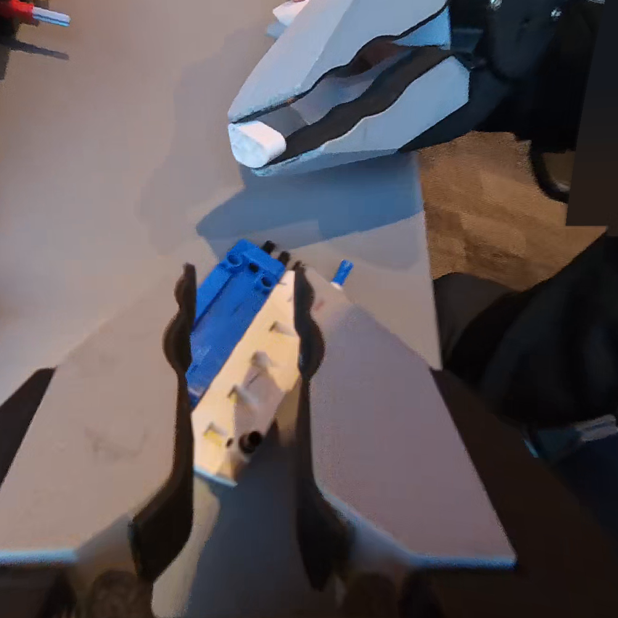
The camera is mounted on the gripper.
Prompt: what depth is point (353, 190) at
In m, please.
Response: 0.257 metres

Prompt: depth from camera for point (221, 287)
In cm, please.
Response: 18.7 centimetres

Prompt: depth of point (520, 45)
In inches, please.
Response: 8.8 inches

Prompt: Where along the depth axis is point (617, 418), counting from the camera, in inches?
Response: 8.6 inches

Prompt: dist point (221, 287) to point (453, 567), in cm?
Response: 13.9 centimetres

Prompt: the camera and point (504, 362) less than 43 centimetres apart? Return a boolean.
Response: true

